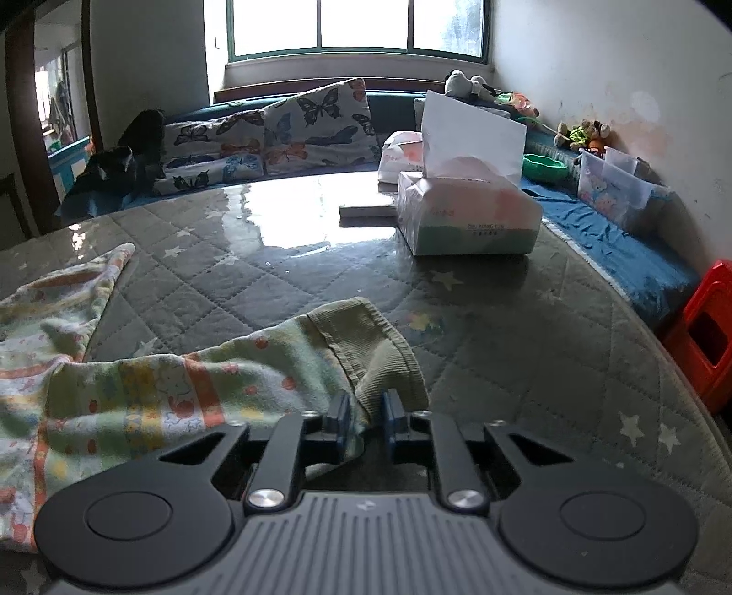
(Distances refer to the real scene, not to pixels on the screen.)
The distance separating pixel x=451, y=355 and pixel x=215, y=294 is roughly 18.5 cm.
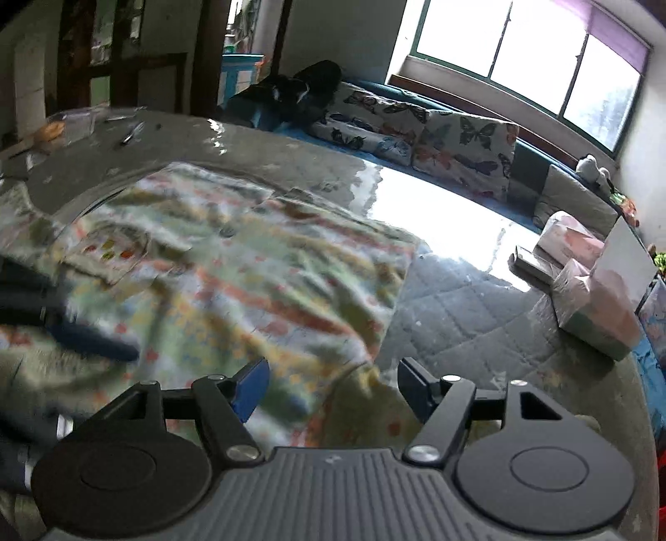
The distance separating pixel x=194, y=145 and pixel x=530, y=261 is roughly 53.4 cm.
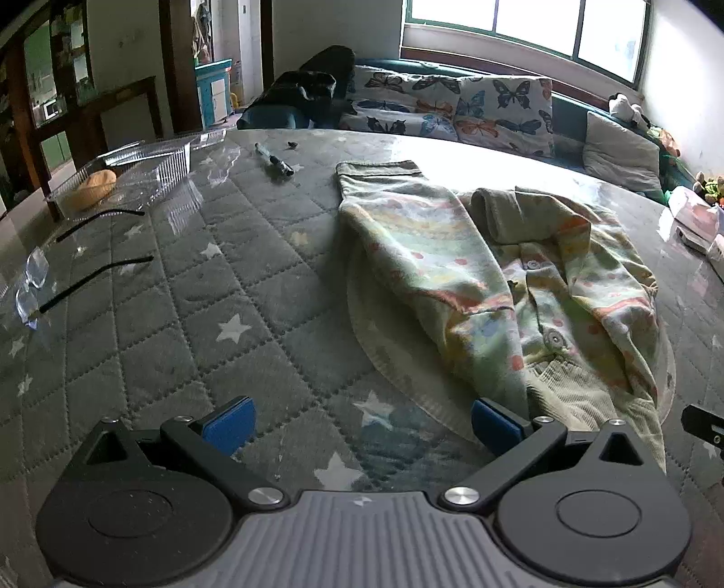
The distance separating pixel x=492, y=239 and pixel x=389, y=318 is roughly 14.3 cm.
